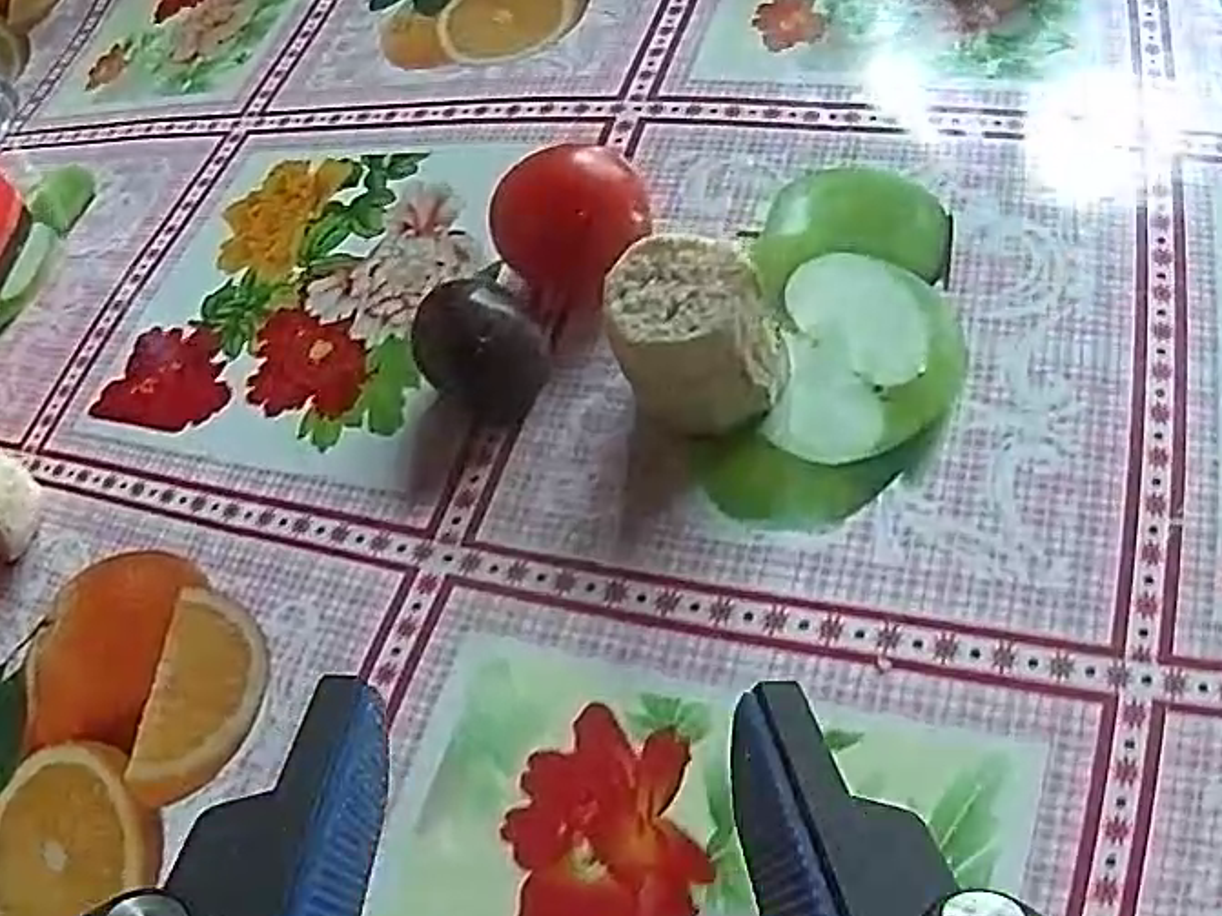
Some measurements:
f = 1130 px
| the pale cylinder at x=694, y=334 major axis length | 3.8 cm |
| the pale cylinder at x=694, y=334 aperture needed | 2.7 cm |
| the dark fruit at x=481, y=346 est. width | 2.9 cm |
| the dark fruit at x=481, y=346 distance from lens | 20.6 cm |
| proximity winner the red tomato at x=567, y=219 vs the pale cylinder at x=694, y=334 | the pale cylinder |
